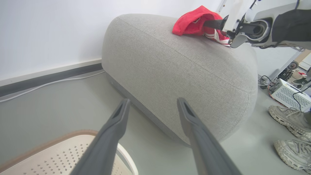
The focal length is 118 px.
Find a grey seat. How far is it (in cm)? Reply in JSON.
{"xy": [182, 68], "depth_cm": 30.8}
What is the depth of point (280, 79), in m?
1.078
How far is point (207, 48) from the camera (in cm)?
33.6
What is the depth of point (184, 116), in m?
0.083
